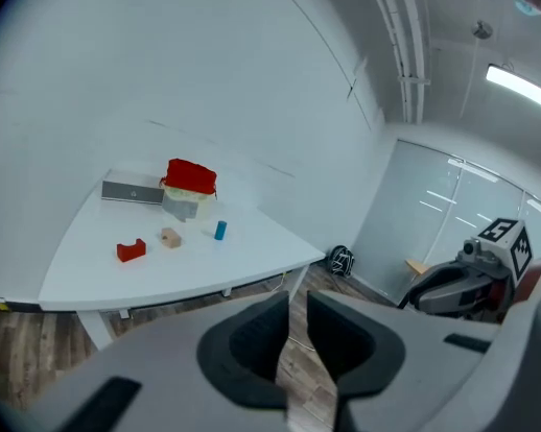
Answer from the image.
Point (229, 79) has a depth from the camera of 629 millimetres.
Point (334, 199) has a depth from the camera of 1779 millimetres.
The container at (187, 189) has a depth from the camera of 504 millimetres.
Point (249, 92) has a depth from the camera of 715 millimetres.
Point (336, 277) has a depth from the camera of 2125 millimetres.
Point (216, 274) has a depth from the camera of 360 millimetres.
